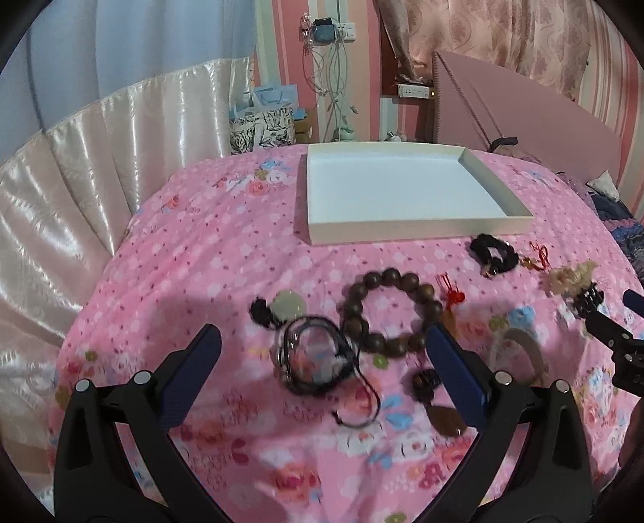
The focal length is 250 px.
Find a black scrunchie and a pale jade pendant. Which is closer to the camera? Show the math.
Black scrunchie: pixel (493, 253), depth ~ 26.4 cm
Pale jade pendant: pixel (288, 305), depth ~ 23.0 cm
Depths: 23.0 < 26.4
Closer: pale jade pendant
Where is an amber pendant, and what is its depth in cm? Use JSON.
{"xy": [447, 419], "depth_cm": 14.4}
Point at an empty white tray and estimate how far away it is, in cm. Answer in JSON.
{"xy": [418, 231], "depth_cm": 27.6}
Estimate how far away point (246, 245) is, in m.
0.291
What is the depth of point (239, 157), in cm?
49.1
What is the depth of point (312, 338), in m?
0.208
